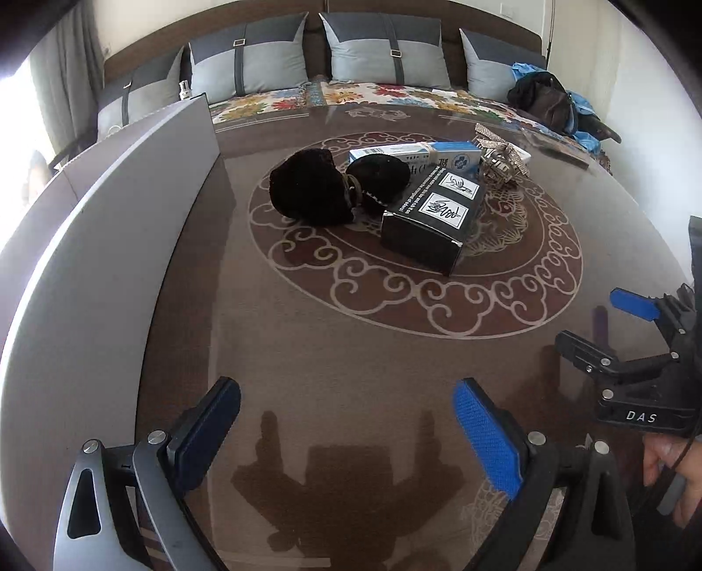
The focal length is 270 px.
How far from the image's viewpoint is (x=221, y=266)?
7.51 inches

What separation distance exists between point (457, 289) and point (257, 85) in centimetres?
118.7

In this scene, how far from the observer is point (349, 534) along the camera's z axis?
96mm

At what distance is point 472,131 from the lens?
367 millimetres

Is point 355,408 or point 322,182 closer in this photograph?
point 355,408

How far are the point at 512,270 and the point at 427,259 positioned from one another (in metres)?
0.077

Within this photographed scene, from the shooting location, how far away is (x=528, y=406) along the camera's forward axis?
0.127 m

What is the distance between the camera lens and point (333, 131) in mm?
338

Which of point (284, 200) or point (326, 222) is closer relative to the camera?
point (284, 200)

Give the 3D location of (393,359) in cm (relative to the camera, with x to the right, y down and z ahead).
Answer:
(2.8, 3.1, 14.9)

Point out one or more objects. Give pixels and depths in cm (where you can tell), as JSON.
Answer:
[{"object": "blue-and-white carton", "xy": [417, 155], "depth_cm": 21.1}, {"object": "big cardboard bin", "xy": [110, 229]}, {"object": "patterned brown table", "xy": [351, 352], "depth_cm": 15.2}, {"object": "black box", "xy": [432, 222], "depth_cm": 16.2}]

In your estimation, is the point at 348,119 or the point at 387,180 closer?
the point at 387,180

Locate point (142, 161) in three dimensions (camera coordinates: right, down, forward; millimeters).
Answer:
(-156, -111, 143)

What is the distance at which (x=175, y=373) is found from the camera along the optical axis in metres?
0.143

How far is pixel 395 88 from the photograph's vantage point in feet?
2.597

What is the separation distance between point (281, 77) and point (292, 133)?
0.848m

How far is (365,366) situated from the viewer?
5.77 inches

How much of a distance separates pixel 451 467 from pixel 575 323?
0.500ft
